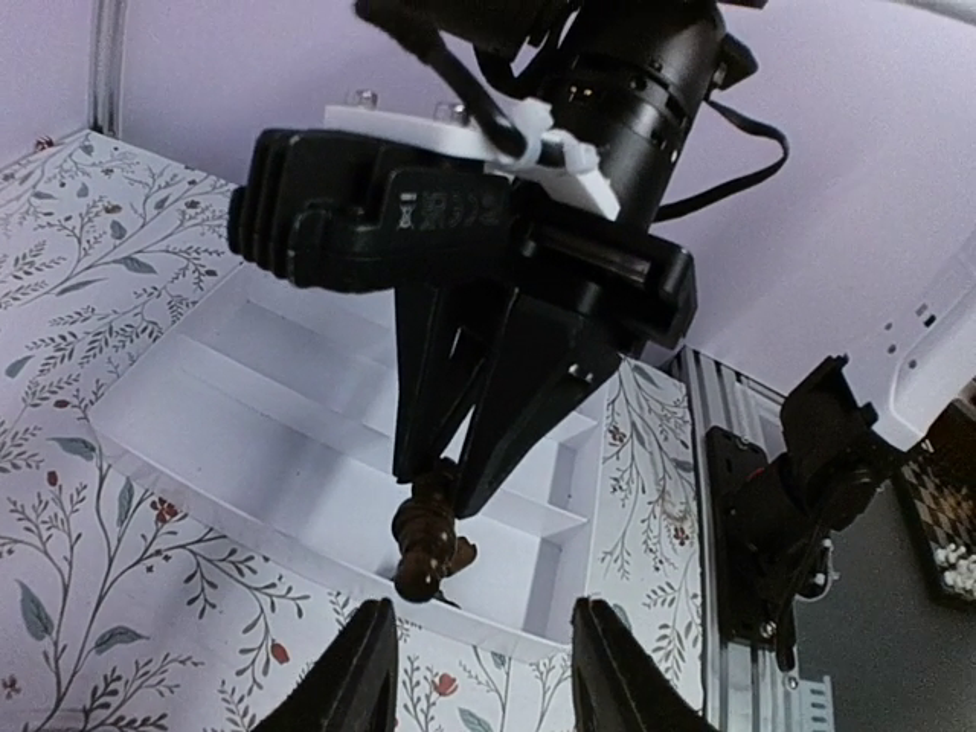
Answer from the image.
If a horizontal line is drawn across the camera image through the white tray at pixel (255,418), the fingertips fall below it.
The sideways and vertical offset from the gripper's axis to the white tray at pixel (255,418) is 13 cm to the left and 7 cm down.
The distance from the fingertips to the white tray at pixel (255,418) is 23 cm.
